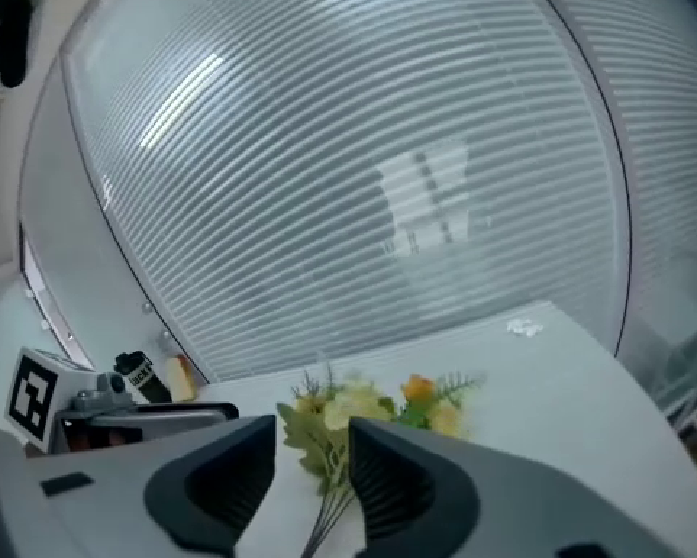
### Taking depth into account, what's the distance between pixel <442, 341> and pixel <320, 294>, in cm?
approx 24.9 centimeters

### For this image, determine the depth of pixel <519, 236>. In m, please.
It's roughly 0.334 meters from the lens.

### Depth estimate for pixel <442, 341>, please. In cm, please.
Pixel <442, 341> sits about 38.5 centimeters away.

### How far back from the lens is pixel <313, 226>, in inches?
15.0 inches, roughly.

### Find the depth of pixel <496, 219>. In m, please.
It's roughly 0.332 meters from the lens.

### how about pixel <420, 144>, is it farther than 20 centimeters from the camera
yes

